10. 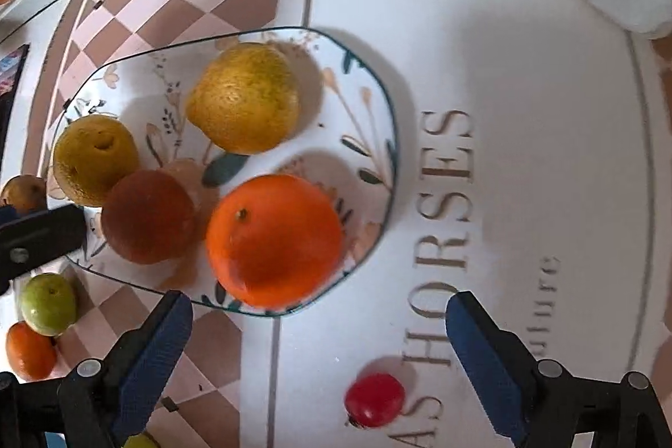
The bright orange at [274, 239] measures 2.4 inches across.
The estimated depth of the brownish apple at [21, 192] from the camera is 8.7 inches.
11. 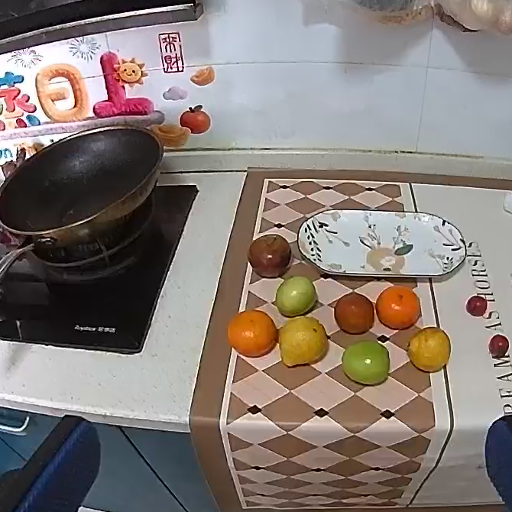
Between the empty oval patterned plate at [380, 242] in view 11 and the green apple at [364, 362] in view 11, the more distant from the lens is the empty oval patterned plate.
